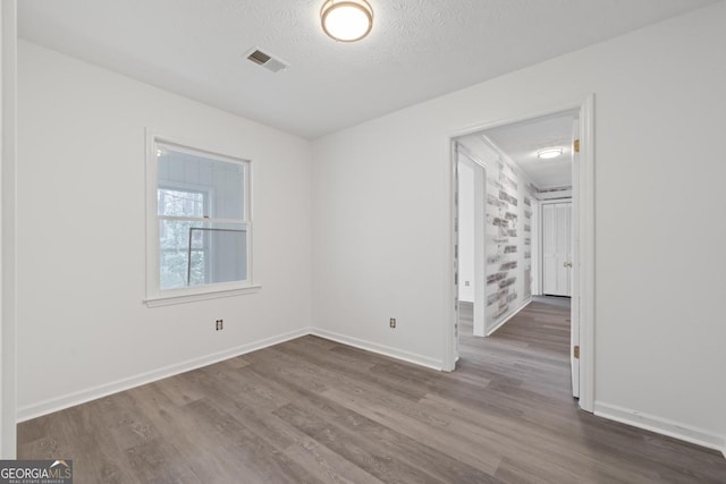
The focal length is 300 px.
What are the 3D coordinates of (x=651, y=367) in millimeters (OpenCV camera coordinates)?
(1875, 818, 1959)

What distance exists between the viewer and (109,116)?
8.15ft

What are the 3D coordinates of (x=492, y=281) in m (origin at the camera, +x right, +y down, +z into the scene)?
(1.80, 0.55, 4.17)

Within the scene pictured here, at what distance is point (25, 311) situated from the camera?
6.86ft

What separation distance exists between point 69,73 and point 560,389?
4.61 m

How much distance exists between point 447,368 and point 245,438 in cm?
182

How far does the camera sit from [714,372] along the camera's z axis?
178 centimetres

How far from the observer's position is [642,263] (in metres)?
2.00

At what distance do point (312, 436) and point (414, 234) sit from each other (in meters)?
1.98

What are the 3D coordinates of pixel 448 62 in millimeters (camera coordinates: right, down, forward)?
(680, -1423, 2395)

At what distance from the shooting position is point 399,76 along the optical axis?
2.59 m

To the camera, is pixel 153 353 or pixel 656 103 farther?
pixel 153 353

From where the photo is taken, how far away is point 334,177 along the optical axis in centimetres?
389

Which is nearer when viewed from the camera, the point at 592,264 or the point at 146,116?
the point at 592,264

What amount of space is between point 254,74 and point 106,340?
8.24 ft

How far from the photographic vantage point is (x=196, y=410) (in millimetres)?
2205

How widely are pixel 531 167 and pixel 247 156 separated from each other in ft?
16.1

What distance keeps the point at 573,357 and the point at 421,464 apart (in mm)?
1602

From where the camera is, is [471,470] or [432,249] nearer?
[471,470]

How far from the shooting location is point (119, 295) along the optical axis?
2529mm

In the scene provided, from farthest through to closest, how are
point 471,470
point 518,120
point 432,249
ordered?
point 432,249, point 518,120, point 471,470

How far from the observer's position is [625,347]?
6.72 feet

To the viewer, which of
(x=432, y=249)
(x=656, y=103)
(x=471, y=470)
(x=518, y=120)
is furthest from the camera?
(x=432, y=249)
